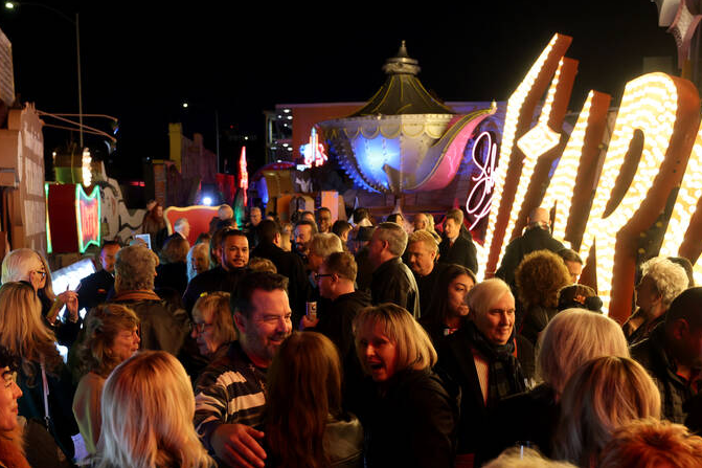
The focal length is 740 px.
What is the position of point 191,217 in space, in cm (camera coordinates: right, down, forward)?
(-390, -41, 1801)

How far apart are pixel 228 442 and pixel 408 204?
78.1 feet

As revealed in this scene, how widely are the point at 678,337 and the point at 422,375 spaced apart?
1.50 meters

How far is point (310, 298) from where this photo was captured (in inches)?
305

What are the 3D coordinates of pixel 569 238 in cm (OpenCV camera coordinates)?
(262, 8, 943)

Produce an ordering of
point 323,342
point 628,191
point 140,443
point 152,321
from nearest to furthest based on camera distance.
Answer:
point 140,443, point 323,342, point 152,321, point 628,191

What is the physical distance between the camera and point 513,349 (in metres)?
4.06

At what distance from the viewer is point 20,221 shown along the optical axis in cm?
936

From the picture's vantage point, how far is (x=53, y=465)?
3140 millimetres

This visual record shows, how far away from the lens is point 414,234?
7296 mm

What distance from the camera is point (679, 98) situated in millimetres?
6983

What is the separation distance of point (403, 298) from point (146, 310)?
2098 mm

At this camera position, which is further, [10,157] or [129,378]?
[10,157]

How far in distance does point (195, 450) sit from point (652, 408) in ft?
4.96

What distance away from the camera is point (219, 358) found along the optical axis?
3349 mm

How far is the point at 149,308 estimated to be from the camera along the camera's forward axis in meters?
4.91

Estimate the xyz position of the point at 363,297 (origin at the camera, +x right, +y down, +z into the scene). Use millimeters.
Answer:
(83, 458, 5321)

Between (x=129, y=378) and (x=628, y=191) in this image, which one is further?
(x=628, y=191)

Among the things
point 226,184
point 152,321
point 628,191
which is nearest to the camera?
point 152,321

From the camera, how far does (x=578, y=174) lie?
9186mm

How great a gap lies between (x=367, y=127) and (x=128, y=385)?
20.6m

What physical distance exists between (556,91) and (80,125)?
7131mm

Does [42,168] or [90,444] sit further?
[42,168]
